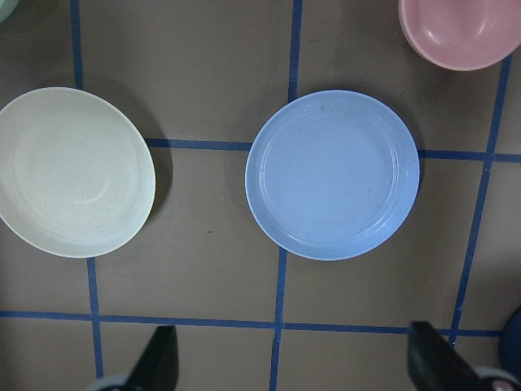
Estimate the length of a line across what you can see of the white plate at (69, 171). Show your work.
True span ~ 20.0 cm
Edges: (77, 90), (77, 257)
Span in pixels = 257 - 90 = 167 px
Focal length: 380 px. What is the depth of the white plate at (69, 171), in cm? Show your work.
Depth = focal length * true span / span in pixels = 380 * 20.0 / 167 = 45.5 cm
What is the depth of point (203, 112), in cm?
44.0
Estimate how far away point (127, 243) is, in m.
0.481
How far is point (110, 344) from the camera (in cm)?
52.0
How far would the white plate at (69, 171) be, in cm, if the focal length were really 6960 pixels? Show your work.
Depth = focal length * true span / span in pixels = 6960 * 20.0 / 167 = 833.5 cm
